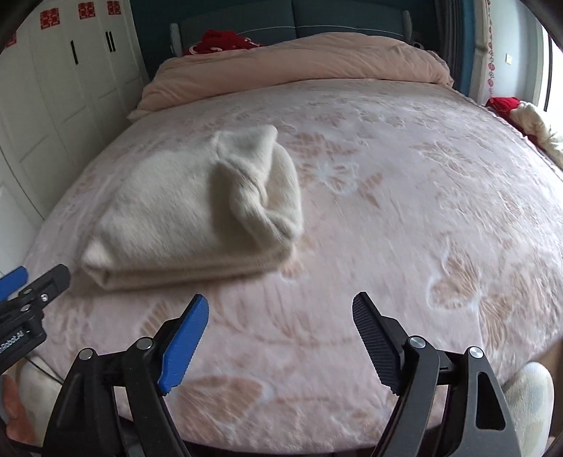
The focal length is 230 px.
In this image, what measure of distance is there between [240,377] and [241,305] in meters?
0.080

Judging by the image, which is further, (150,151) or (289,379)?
(150,151)

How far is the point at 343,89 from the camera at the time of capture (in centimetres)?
69.8

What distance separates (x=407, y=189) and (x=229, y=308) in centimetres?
31.7

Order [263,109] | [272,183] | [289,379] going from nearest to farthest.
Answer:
[289,379], [272,183], [263,109]

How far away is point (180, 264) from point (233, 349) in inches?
4.25

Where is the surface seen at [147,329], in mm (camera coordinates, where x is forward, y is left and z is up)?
(218, 162, -120)

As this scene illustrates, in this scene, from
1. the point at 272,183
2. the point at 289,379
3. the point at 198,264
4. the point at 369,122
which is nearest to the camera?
the point at 289,379

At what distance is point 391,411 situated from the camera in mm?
144

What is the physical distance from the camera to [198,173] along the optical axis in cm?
28.7

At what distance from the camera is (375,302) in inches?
8.67

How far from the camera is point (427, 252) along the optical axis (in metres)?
0.250

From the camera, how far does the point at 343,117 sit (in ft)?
1.555

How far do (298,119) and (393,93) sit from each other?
1.613 ft

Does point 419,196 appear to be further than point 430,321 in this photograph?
Yes

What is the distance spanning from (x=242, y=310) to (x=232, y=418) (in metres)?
0.120

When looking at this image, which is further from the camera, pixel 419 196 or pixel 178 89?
pixel 178 89

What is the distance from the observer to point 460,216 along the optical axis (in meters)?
0.278

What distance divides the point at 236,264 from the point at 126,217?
0.539ft

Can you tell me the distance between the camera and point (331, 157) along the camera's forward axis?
1.281ft

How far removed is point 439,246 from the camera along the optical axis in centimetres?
25.2

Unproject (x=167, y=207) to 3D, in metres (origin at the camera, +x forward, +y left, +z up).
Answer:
(0.258, 0.142, 0.027)

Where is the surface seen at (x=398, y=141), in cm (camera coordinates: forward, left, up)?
(40.3, -24.2, 18.3)
